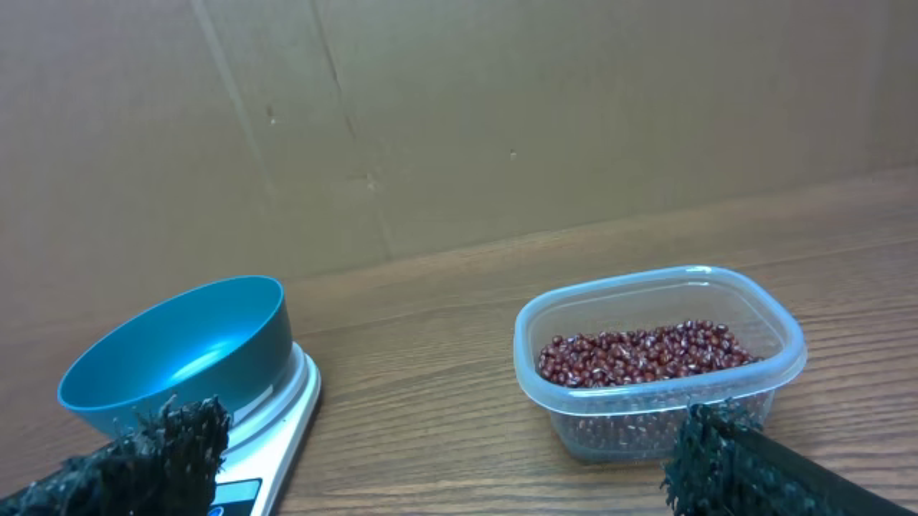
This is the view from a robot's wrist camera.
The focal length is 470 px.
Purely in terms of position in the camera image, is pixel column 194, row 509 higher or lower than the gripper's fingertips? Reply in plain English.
Pixel column 194, row 509 is lower in the camera image.
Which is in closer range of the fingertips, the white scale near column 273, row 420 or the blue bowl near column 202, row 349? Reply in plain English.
The white scale is closer.
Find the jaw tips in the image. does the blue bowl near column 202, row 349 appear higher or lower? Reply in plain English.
In the image, the blue bowl near column 202, row 349 appears higher than the jaw tips.
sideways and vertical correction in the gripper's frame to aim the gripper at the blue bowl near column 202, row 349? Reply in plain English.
Go 23.8 cm left and 18.9 cm down.
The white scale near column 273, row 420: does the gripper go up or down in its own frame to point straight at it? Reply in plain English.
It's down in the gripper's frame.
